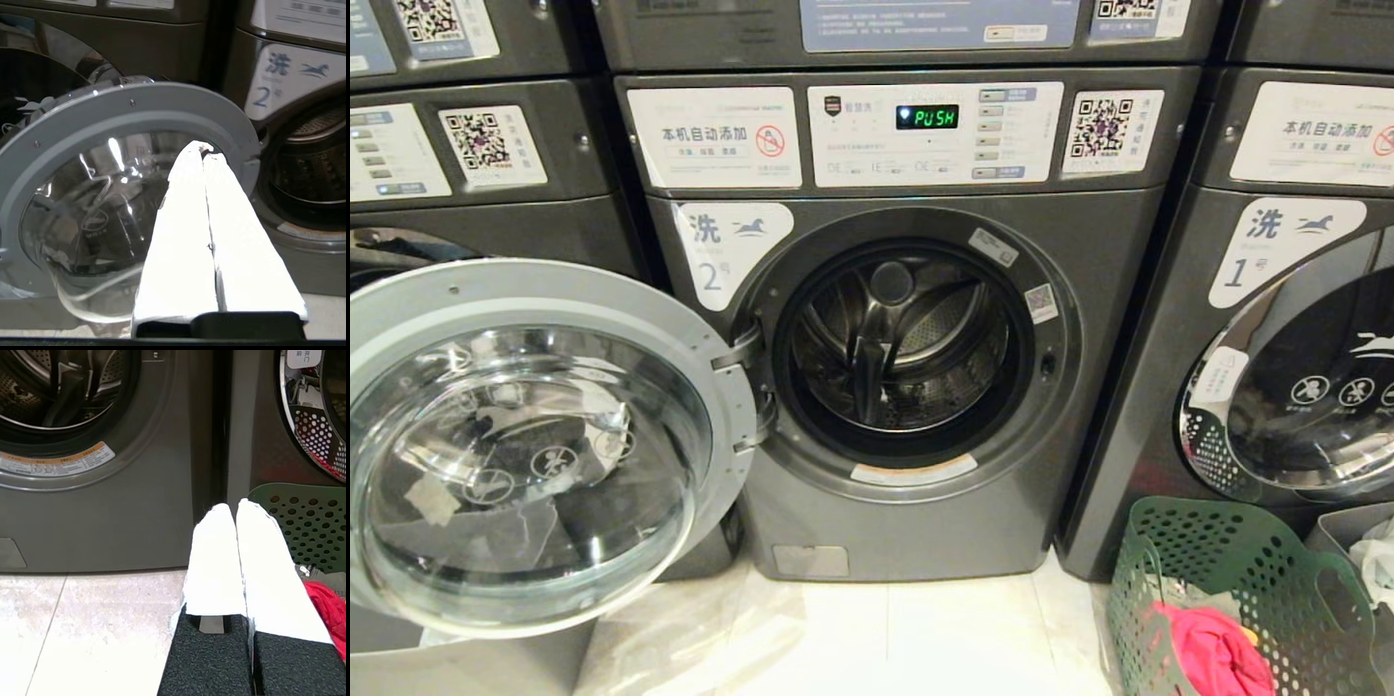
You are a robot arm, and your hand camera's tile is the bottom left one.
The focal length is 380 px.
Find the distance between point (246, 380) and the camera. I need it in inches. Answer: 25.5 in
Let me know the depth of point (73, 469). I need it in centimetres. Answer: 82.5 cm
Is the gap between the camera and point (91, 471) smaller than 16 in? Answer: no
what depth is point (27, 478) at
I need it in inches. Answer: 32.9 in
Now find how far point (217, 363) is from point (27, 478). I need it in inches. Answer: 18.1 in
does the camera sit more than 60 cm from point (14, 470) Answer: yes
